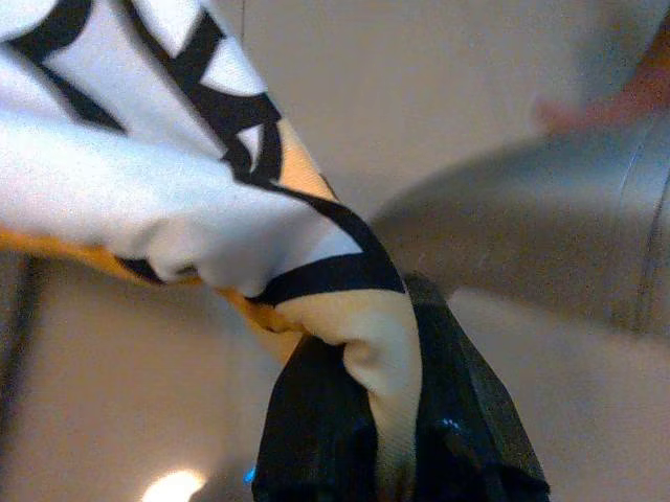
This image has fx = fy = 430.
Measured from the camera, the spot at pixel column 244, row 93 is 85 mm away.
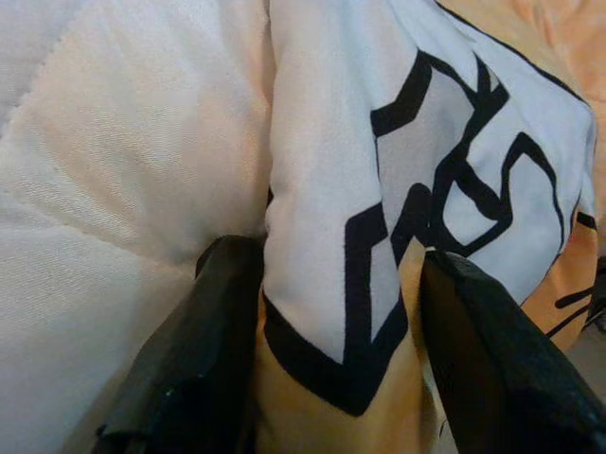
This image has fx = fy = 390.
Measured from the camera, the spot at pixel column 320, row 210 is 67 mm away.
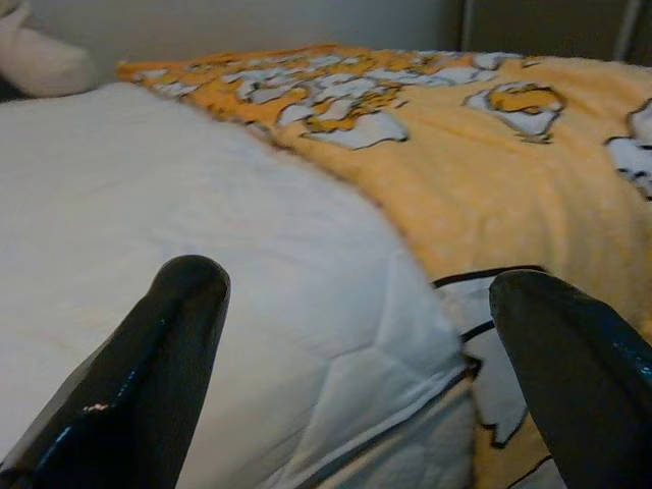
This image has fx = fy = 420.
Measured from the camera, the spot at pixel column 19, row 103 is 898 mm away.
